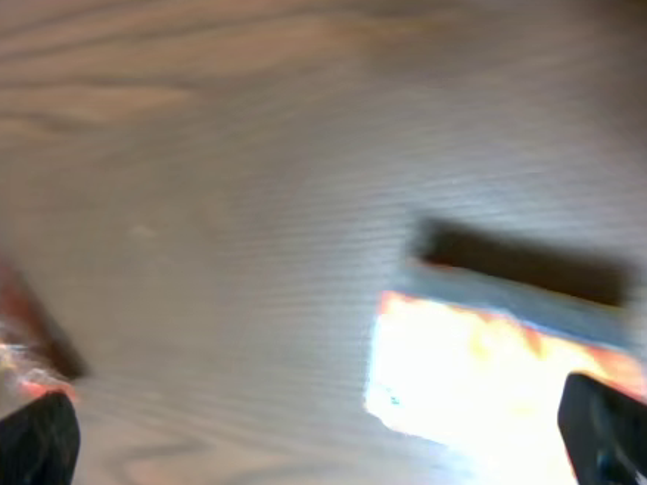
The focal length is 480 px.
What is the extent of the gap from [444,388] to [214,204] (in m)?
0.117

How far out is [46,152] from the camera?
23.8 centimetres

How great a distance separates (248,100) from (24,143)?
5.59 inches

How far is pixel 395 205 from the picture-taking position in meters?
0.171

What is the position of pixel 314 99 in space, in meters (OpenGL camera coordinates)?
(-0.003, 0.051, -0.170)

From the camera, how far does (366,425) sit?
212 millimetres

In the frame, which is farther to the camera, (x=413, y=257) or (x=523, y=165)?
(x=413, y=257)

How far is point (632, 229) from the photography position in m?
0.143

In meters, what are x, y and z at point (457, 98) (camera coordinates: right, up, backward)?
(0.042, 0.045, -0.150)

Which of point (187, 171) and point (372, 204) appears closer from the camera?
point (372, 204)

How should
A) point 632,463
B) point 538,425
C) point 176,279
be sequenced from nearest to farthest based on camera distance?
point 632,463 → point 538,425 → point 176,279

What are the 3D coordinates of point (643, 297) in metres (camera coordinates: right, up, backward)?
(0.097, -0.017, -0.148)

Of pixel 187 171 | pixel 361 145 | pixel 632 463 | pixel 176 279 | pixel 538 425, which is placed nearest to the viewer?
pixel 632 463

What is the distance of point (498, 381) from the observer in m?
0.148

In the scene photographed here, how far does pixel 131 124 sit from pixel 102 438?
0.221 metres

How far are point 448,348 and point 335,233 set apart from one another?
0.061 metres

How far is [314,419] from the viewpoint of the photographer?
224mm

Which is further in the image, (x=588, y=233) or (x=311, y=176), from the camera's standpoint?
(x=311, y=176)

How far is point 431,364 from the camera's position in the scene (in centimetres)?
15.6

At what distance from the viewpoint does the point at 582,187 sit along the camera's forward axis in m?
0.145

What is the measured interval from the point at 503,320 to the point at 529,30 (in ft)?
0.275

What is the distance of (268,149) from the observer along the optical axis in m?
0.184

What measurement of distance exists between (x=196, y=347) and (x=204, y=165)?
9.6 centimetres
